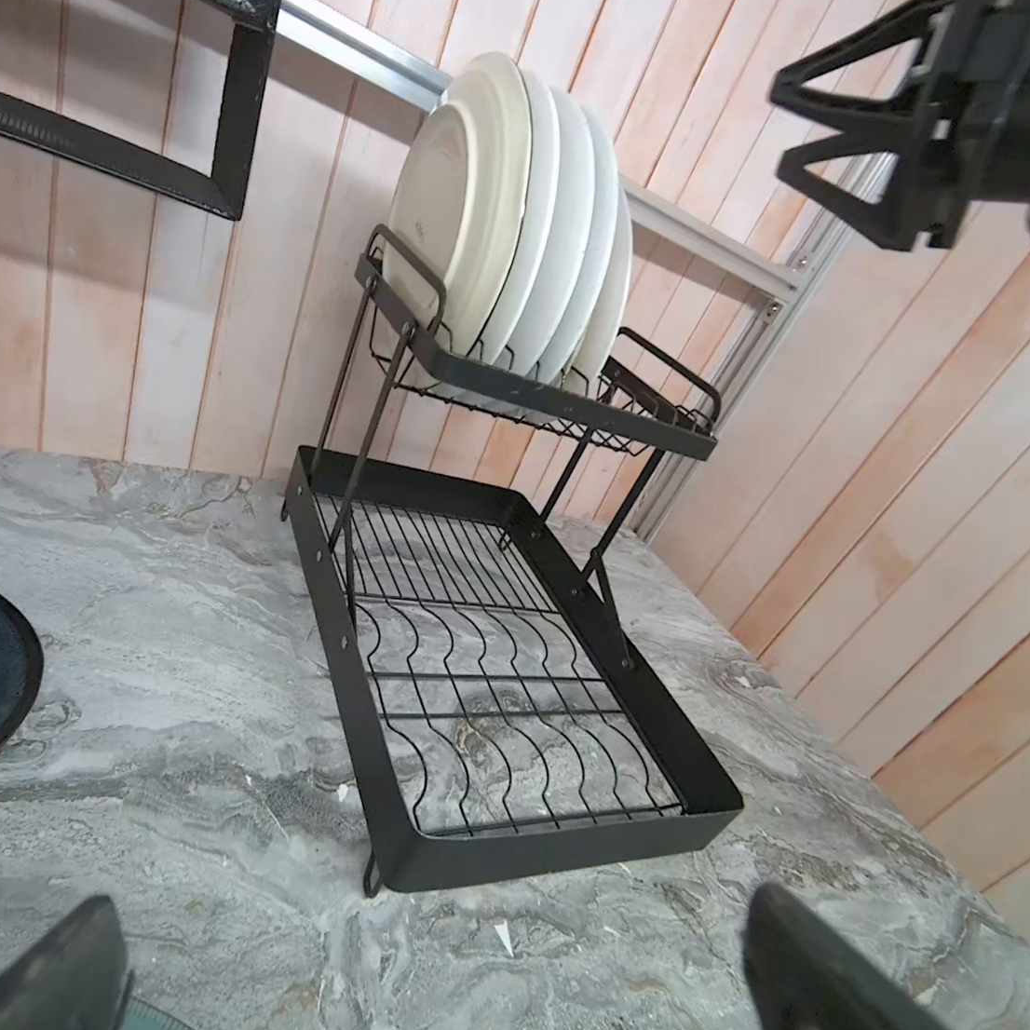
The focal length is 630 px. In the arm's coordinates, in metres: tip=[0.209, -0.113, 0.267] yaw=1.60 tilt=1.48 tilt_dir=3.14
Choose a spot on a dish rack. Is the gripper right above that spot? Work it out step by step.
Dish rack: at (535, 760)
Going straight down, the gripper lands: below the picture
Offset right in the picture ≈ 0.190 m
Offset up in the picture ≈ 0.304 m
Picture right, in the arm's axes = (cos(yaw), sin(yaw)) = (cos(1.60), sin(1.60)) = (-0.029, 1.000)
Picture up, in the arm's axes = (-sin(yaw), cos(yaw)) = (-1.000, -0.029)
Move = offset right × picture right + offset up × picture up = 0.190 × (-0.029, 1.000) + 0.304 × (-1.000, -0.029) = (-0.310, 0.181) m
New position = tip + move = (0.209, -0.113) + (-0.310, 0.181) = (-0.101, 0.068) m
Distance to move = √((-0.310)² + 0.181²) = 0.359 m
Lined up (within 0.02 m)? 0.359 ≥ 0.02, so no
